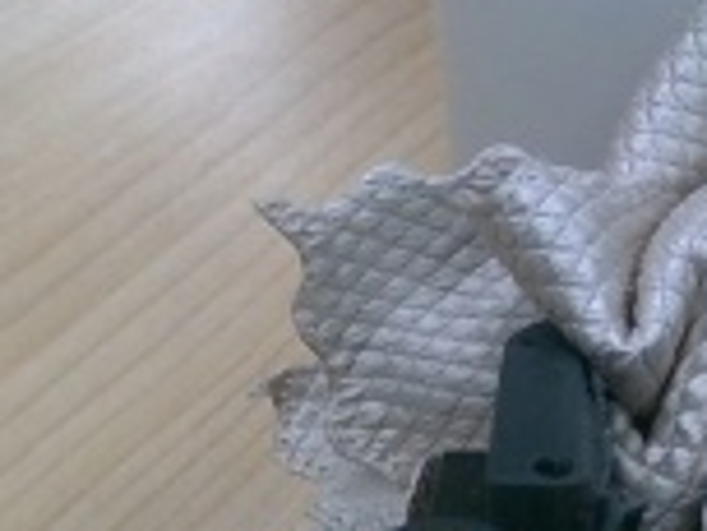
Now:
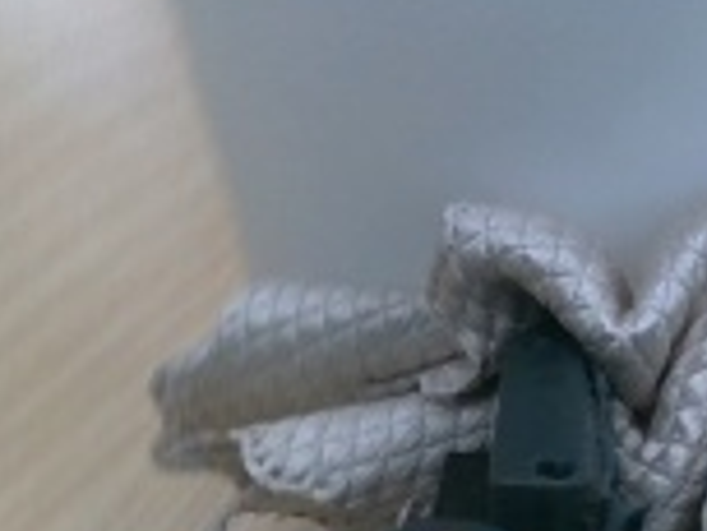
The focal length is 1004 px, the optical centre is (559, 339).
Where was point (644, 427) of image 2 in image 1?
moved
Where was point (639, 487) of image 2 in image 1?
moved
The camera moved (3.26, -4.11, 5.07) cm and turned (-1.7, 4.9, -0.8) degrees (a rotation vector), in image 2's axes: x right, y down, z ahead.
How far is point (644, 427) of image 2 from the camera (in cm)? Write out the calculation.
Match in image 1: it moved, so can't triangulate
Estimated depth ~ 9.5 cm
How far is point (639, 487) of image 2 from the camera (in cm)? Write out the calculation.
Match in image 1: it moved, so can't triangulate
Estimated depth ~ 9.0 cm
